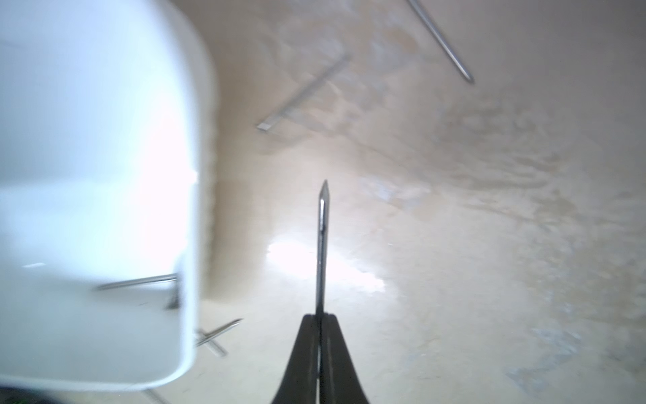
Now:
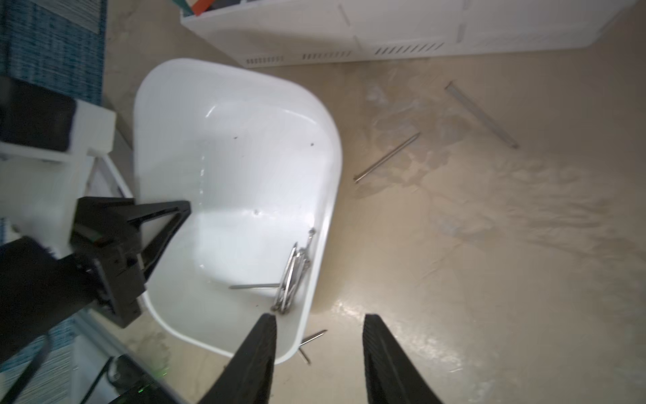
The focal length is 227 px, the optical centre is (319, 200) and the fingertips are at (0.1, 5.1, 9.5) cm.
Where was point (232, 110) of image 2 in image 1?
out of view
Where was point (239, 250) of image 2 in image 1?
[86, 236]
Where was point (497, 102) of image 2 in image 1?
[454, 7]
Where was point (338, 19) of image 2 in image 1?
out of view
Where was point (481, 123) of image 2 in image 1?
[431, 41]
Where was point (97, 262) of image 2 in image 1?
out of view
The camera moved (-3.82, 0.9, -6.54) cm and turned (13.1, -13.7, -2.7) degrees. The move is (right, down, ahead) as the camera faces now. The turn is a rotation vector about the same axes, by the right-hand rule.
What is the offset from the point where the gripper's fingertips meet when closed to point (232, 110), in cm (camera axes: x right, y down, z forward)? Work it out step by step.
In image 1: out of view, so can't triangulate
Depth ≈ 23.0 cm
Right of the camera ≈ -8.8 cm
Down from the camera ≈ -8.5 cm
Offset = (right, down, depth) - fingertips = (-8.8, -8.5, 23.0) - (0.1, 5.1, 9.5) = (-8.9, -13.6, 13.5) cm
Between the fingers? no
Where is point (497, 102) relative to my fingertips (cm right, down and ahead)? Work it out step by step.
In image 1: (454, 7)
Lens distortion: small
Corrected for the turn = (454, 7) rotated by (-13.1, 13.7, 2.7) degrees = (518, 66)
Shift in y = 66 - 102 = -36 px
Pixels from centre = 66 - 200 = -134 px
Depth = (focal length · move down - pixels from centre · move ahead) / shift = (227 · 0.9 - (-134) · (-6.54)) / (-36) = (204.3 - 876.36) / (-36) = -672.06 / (-36) = 18.7 cm
Right of the camera ≈ 14.7 cm
Down from the camera ≈ -7.6 cm
Offset = (right, down, depth) - fingertips = (14.7, -7.6, 18.7) - (0.1, 5.1, 9.5) = (14.6, -12.7, 9.2) cm
Between the fingers? no
